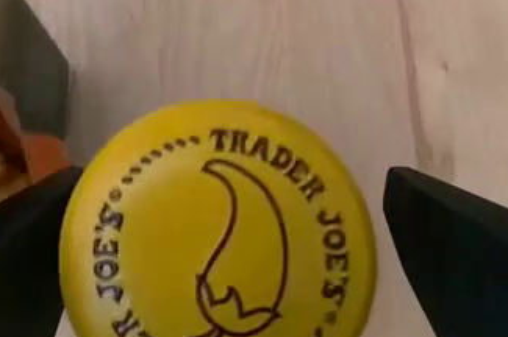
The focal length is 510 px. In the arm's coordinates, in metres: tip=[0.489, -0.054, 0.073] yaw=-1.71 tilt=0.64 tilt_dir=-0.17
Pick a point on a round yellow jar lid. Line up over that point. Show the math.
Round yellow jar lid: at (216, 244)
Going straight down, the gripper lands at: (233, 198)
Error right in the picture ~ -0.007 m
Error up in the picture ~ -0.011 m
Picture right, in the arm's axes = (cos(yaw), sin(yaw)) = (cos(-1.71), sin(-1.71)) = (-0.139, -0.990)
Picture up, in the arm's axes = (-sin(yaw), cos(yaw)) = (0.990, -0.139)
Move = error right * picture right + error up * picture up = -0.007 * (-0.139, -0.990) + (-0.011) * (0.990, -0.139) = (-0.010, 0.008) m
Goal = tip + move = (0.489, -0.054) + (-0.010, 0.008) = (0.479, -0.046) m
Distance to move = sqrt((-0.010)**2 + 0.008**2) = 0.013 m
Already lined up (within 0.02 m)? 0.013 < 0.02, so yes
